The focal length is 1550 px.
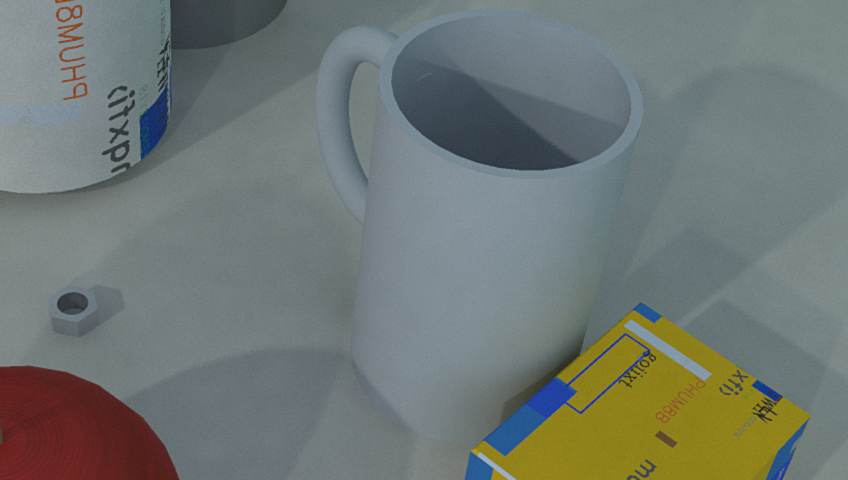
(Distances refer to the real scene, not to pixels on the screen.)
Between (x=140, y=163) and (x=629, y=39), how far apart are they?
18.8 centimetres

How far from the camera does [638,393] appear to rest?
0.404m

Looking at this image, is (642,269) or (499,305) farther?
(642,269)

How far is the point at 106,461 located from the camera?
0.328 metres

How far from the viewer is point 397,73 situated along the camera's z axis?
39.1cm

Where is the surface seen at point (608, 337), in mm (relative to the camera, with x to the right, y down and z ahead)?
(49, 26, 417)

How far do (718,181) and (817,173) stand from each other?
3.6cm

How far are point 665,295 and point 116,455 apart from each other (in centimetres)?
20.4

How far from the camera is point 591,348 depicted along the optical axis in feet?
1.355

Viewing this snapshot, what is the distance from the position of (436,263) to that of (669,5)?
242 mm

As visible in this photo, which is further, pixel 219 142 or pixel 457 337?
pixel 219 142

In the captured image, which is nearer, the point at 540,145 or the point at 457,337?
the point at 457,337

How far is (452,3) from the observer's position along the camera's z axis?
22.53 inches

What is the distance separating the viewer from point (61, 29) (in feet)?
1.415

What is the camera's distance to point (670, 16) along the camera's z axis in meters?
0.581

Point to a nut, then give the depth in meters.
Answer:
[72, 301], 0.445 meters

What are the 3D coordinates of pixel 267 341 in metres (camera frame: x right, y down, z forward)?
(-0.045, 0.029, 0.446)

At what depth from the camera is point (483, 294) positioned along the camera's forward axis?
1.264ft
